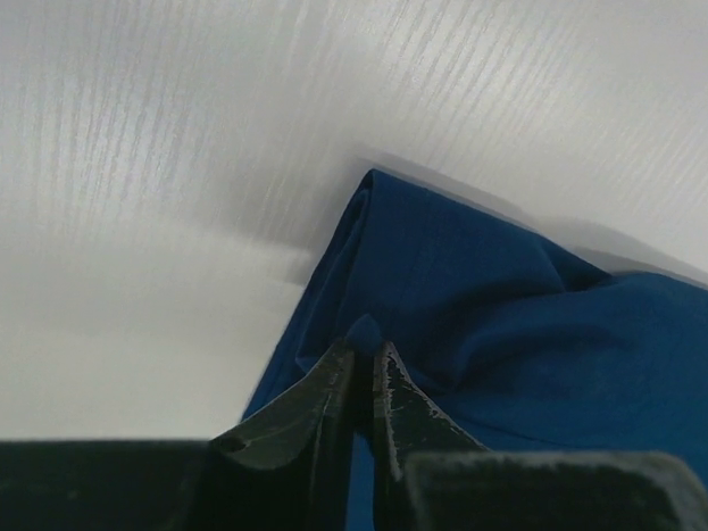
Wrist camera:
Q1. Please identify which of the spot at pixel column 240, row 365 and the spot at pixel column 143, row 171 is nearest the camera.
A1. the spot at pixel column 143, row 171

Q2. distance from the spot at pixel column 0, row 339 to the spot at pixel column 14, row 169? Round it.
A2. 0.07 meters

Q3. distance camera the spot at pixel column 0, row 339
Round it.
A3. 0.18 meters

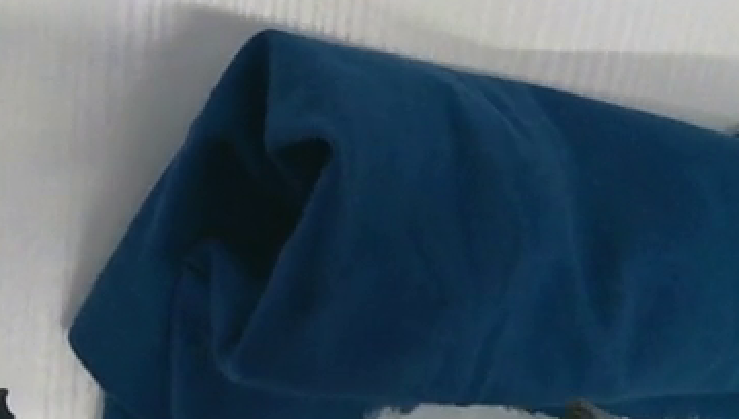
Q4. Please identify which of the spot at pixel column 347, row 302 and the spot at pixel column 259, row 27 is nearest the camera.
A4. the spot at pixel column 347, row 302

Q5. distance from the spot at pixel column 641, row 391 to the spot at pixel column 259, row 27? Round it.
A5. 0.13 meters

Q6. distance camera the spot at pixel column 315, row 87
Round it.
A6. 0.17 meters

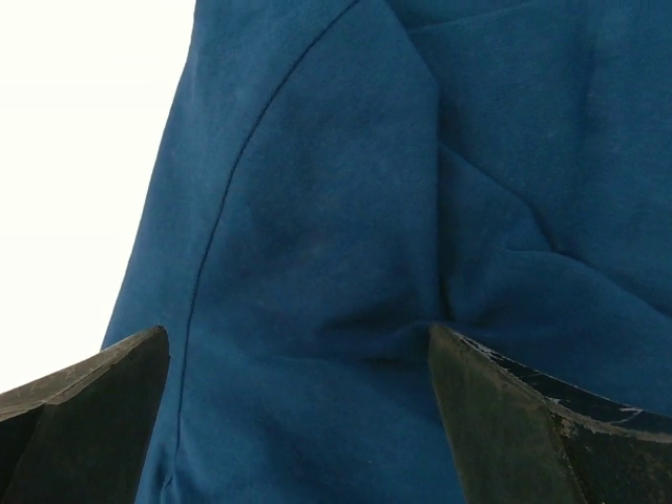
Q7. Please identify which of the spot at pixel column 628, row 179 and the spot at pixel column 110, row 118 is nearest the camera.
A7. the spot at pixel column 628, row 179

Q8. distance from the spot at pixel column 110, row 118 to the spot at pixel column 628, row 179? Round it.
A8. 0.19 meters

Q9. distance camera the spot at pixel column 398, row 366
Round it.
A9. 0.15 meters

